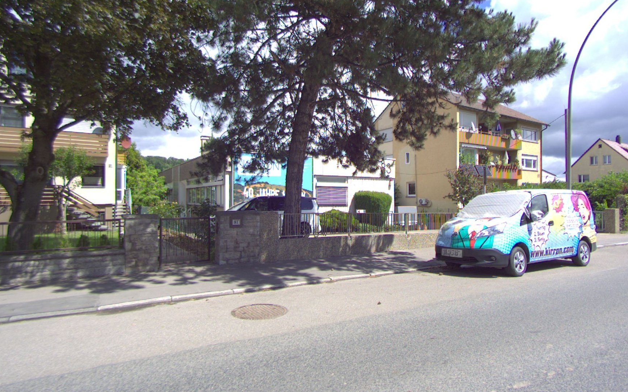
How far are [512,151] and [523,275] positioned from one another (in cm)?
3253

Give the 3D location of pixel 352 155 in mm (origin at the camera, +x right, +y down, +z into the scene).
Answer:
(1450, -1462, 13610)

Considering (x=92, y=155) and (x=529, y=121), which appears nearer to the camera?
(x=92, y=155)

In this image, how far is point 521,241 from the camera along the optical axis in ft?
25.3

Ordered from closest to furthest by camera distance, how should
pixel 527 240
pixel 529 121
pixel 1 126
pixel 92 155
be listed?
pixel 527 240, pixel 1 126, pixel 92 155, pixel 529 121

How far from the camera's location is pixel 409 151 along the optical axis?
33744 mm

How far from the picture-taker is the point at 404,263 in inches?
341

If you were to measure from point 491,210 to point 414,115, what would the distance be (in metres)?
4.10

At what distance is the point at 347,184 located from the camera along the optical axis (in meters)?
23.8

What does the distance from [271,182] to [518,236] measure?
14.8 meters

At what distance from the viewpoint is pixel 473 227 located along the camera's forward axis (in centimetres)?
758

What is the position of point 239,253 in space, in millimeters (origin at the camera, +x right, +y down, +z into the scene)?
(-1720, 1277, 8206)

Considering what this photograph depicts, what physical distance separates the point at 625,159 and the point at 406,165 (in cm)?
4333

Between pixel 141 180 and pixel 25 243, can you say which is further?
pixel 141 180

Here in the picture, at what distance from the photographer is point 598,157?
57.5 meters

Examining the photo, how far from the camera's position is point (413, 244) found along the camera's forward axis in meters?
11.2

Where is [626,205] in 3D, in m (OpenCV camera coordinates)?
(17.02, 0.52, 19.79)

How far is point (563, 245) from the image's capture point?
8.61 metres

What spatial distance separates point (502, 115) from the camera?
3417cm

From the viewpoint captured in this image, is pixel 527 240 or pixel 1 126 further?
pixel 1 126

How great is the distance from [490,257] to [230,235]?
553 cm

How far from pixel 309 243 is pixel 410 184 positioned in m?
28.5

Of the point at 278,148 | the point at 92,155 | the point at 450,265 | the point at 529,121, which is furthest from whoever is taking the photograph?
the point at 529,121
